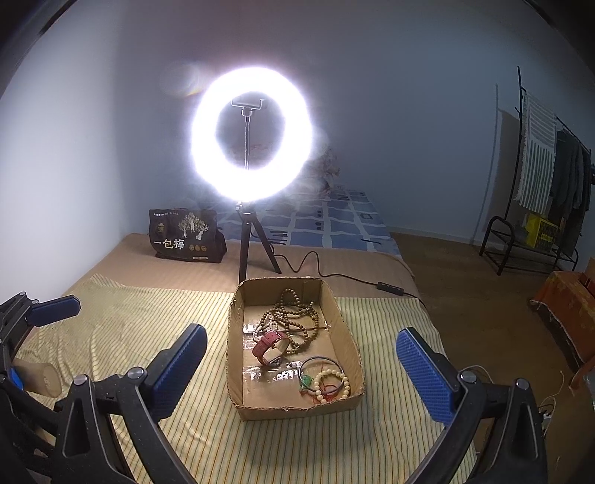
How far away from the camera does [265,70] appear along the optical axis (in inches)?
11.88

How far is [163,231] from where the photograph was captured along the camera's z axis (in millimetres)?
587

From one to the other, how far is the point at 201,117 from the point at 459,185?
77.56 inches

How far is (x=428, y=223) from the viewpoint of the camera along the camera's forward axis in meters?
1.744

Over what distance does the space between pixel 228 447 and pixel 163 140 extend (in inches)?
43.54

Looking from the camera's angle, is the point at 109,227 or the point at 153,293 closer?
the point at 153,293

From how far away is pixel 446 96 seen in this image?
3.903 feet

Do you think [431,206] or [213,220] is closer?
[213,220]

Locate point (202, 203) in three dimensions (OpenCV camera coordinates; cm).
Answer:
(-55.1, -32.0, 120.3)

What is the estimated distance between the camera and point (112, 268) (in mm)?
538

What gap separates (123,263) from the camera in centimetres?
57.2

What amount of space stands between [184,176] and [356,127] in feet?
4.028

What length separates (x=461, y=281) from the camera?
1.197 m

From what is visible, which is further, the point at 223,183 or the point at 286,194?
the point at 286,194

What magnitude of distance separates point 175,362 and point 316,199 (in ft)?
4.179

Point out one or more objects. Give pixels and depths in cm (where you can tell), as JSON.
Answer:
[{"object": "red-strapped watch", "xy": [272, 346]}, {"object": "black tripod", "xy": [245, 245], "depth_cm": 51.0}, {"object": "cream bead bracelet", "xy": [333, 385]}, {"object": "dark printed bag", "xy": [186, 236], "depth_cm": 58.9}, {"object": "striped yellow cloth", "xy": [149, 324], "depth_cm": 38.7}, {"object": "shallow cardboard tray", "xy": [238, 357], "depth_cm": 32.3}]

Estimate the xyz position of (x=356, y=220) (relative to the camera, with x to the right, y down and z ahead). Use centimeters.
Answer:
(26.7, -17.9, 103.6)

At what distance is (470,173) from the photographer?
4.766 feet
